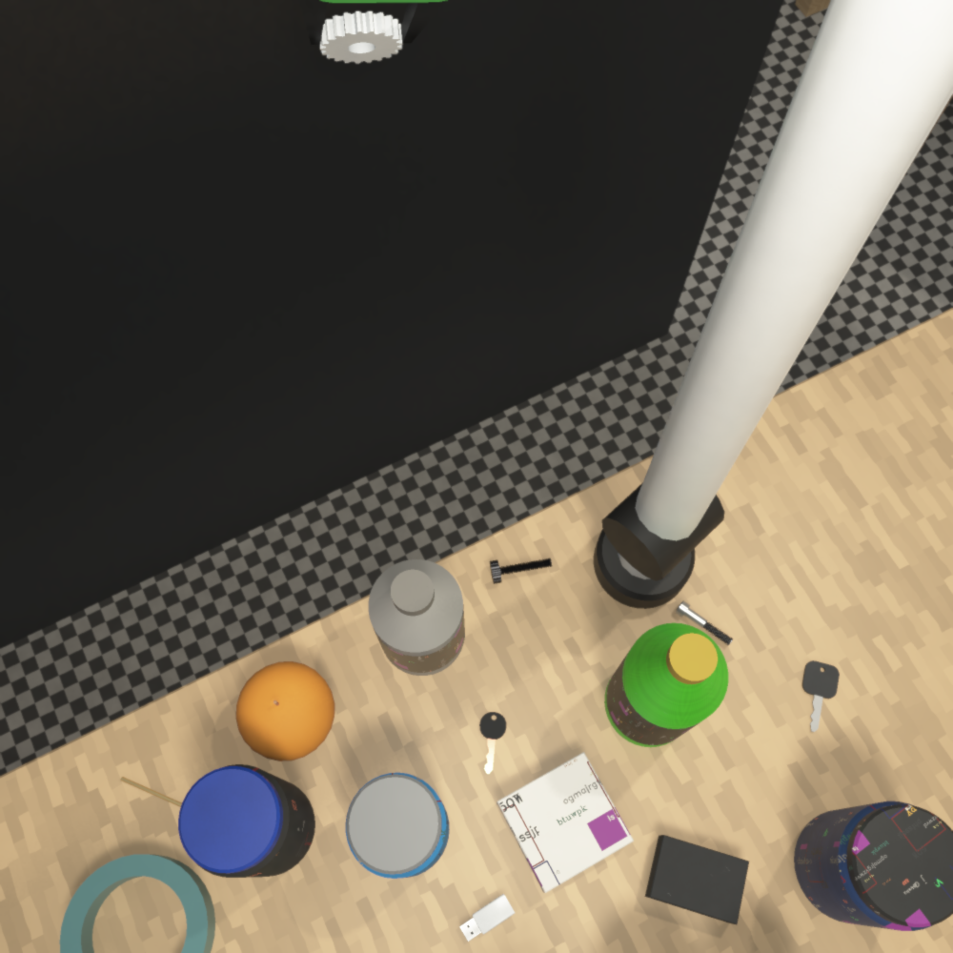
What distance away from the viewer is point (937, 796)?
2.661 ft

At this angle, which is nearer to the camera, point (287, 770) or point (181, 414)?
point (287, 770)

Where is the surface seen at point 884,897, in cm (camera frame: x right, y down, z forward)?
(25.9, 26.7, 66.5)

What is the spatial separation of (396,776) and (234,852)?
0.380 ft

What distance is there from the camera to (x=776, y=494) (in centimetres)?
89.9

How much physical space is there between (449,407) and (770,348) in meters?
1.07

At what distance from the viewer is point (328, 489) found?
1.58 meters

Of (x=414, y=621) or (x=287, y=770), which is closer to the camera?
(x=414, y=621)

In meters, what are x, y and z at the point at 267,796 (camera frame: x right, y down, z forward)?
(-0.135, 0.206, 0.676)

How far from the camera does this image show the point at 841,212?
0.38 meters

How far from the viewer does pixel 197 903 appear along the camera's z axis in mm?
764

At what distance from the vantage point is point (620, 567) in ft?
2.76

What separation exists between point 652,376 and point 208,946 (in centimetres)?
113.1

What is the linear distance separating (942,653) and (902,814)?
0.687 feet

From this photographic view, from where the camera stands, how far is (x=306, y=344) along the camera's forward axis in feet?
3.87

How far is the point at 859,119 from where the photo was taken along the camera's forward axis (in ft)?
1.09

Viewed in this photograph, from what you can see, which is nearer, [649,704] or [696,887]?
[649,704]
